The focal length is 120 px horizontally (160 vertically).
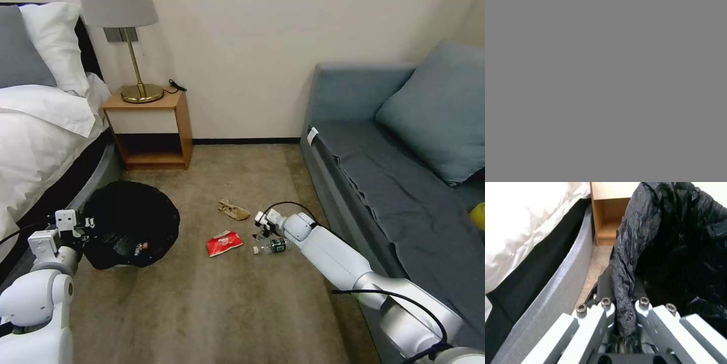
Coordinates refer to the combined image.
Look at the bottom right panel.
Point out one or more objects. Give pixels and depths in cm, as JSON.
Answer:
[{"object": "crinkled black bag", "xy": [676, 245], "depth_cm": 18.9}]

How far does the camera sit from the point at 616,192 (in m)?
0.775

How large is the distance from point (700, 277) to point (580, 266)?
0.562 meters

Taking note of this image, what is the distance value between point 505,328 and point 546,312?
124mm

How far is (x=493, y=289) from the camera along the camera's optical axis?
11.38 inches

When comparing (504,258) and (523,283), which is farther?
(523,283)

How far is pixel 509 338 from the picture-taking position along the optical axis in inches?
14.47

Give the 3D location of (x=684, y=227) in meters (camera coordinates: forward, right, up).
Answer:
(0.171, 0.110, 0.047)

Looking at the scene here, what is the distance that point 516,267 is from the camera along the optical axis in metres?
0.352

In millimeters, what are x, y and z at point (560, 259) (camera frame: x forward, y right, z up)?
(591, -222, 49)

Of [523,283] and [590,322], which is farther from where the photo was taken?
[523,283]

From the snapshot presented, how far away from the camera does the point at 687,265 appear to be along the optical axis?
0.203 m

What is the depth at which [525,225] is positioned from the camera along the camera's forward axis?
34.8 cm

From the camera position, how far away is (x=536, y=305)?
440mm

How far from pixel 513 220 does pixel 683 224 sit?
370 millimetres

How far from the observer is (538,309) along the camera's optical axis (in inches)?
17.10

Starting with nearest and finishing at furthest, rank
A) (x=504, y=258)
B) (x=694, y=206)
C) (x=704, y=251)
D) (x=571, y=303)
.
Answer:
1. (x=694, y=206)
2. (x=704, y=251)
3. (x=504, y=258)
4. (x=571, y=303)

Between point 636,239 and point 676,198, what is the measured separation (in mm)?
75
